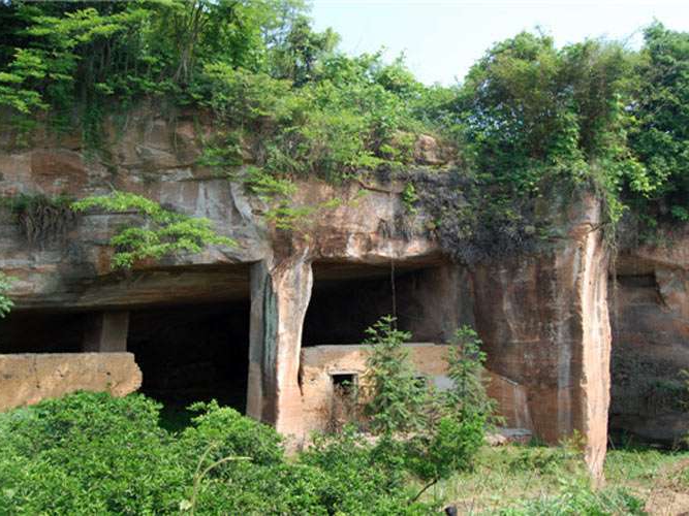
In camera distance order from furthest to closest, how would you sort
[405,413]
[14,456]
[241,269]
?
[241,269] > [405,413] > [14,456]

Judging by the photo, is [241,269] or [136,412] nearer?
[136,412]

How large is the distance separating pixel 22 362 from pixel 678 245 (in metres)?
13.3

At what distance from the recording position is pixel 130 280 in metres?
11.7

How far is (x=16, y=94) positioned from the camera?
1025 centimetres

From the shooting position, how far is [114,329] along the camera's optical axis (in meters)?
13.2

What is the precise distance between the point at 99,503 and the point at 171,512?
571 millimetres

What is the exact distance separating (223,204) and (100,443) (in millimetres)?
5110

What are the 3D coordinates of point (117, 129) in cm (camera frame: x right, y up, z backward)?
(-359, 203, -1098)

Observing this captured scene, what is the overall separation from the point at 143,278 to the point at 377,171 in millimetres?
4507

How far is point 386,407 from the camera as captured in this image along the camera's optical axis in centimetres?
1060

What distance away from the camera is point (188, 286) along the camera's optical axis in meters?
13.0

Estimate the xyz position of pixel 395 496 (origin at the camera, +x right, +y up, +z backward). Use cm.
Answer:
(49, -231, -665)

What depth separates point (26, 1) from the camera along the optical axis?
10.5 m

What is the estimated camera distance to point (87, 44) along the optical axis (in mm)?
10978

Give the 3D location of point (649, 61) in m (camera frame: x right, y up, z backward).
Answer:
(6.51, 4.20, -14.57)

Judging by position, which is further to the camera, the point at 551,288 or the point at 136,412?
the point at 551,288

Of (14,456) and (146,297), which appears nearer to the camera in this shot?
(14,456)

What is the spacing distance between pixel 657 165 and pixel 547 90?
2.94m

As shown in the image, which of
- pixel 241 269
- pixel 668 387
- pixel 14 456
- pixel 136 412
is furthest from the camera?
pixel 668 387

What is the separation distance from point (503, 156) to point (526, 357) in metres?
3.97

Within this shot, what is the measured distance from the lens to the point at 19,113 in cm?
1048

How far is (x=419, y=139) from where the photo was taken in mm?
13189
